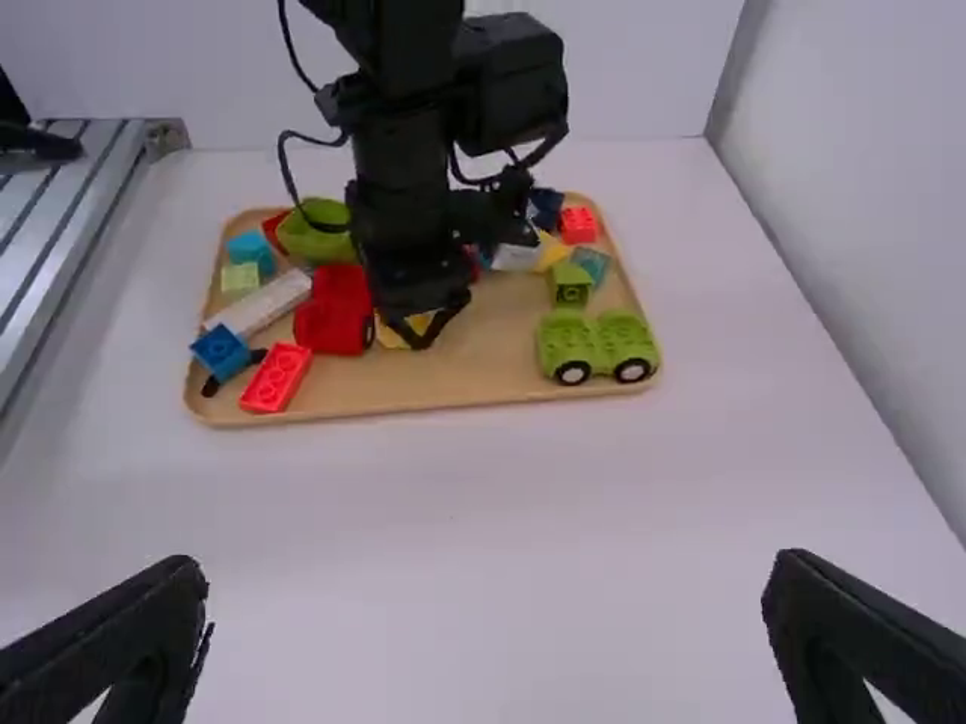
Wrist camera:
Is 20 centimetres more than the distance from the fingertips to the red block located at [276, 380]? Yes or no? No.
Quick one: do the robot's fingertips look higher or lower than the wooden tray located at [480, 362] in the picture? In the picture, the robot's fingertips appear lower than the wooden tray located at [480, 362].
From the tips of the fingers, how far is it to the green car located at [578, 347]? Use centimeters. Something like 38.6 centimetres.
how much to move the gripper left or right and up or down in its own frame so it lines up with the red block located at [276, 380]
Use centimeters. The in-plane displacement from the gripper axis to the red block located at [276, 380] amounts to 16.2 centimetres to the left and 13.4 centimetres down.
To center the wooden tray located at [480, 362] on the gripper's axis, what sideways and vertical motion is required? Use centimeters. Go 0.6 centimetres to the left and 13.7 centimetres down.
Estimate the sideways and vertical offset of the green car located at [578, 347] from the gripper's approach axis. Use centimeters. The sideways and vertical offset from the gripper's axis to the green car located at [578, 347] is 7.2 centimetres to the right and 11.7 centimetres down.
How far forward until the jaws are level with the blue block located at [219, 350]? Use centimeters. 34.7 centimetres or so.
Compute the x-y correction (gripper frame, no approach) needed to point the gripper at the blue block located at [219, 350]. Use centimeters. The alignment correction needed for the blue block located at [219, 350] in the tool frame is 20.8 centimetres to the left and 11.4 centimetres down.
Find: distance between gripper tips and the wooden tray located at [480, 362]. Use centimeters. Roughly 39.8 centimetres.
